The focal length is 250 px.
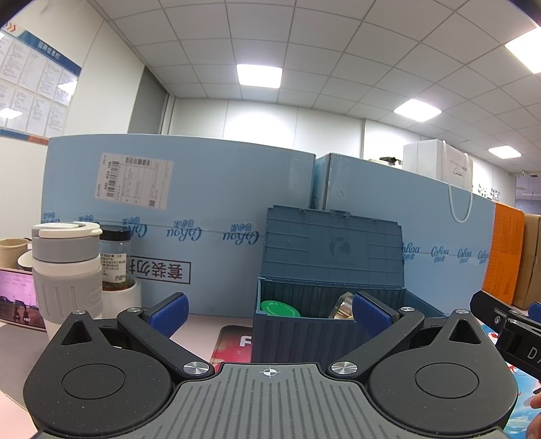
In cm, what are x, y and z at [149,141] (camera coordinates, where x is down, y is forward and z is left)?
(-13.9, 33.0, 18.3)

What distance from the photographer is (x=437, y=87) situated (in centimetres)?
219.8

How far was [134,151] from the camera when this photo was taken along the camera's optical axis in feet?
1.076

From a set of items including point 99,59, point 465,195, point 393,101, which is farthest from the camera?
point 393,101

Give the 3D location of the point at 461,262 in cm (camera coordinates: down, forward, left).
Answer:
(6.2, 41.8, -39.8)

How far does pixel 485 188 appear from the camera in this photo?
13.008 feet

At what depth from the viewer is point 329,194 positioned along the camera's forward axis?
1.186ft

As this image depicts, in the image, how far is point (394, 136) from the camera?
12.704 feet

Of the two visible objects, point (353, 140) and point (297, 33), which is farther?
point (353, 140)

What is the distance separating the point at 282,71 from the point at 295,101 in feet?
3.136

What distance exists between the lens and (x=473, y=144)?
11.129 ft

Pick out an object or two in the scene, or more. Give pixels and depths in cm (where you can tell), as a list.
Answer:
- dark-capped jar (115, 257): 28.1 cm
- grey-and-white cup (66, 267): 16.6 cm
- green round lid (280, 309)
- dark blue storage box (304, 334): 20.7 cm
- long pale blue carton (216, 203): 36.3 cm

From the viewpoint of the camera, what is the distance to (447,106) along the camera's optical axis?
2.561m

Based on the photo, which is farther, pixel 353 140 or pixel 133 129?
pixel 353 140

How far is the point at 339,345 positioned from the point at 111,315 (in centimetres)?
27.4

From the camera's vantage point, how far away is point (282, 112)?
388.2 centimetres

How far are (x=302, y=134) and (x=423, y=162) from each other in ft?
12.377

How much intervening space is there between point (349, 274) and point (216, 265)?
19.3 cm
